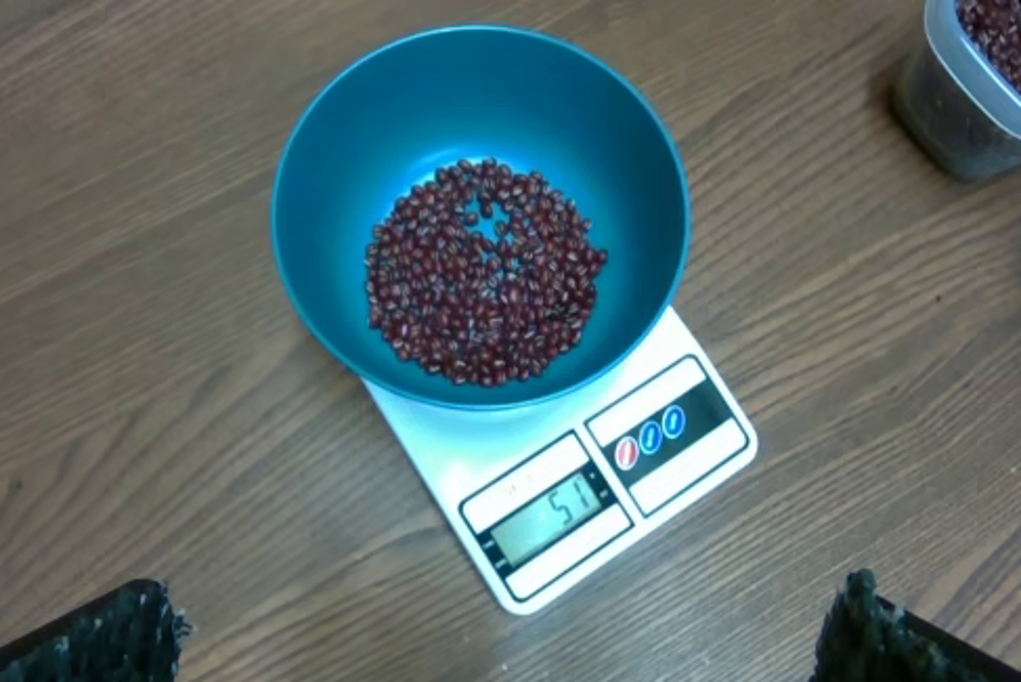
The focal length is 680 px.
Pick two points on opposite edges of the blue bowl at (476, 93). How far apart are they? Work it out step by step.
Physical size ~ 16.7 cm
Opposite edges: (273, 217), (690, 217)
Size in the image = 690 - 273 = 417 px
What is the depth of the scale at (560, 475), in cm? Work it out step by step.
Physical size ~ 15.2 cm
Opposite edges: (439, 505), (697, 344)
Size in the image = sqrt((697 - 439)**2 + (505 - 344)**2) = 304 px
Distance = focal length * physical size / size in the image = 680 * 15.2 / 304 = 34.0 cm
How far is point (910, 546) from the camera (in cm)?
34.9
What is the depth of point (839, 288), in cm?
38.3
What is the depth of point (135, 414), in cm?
34.7
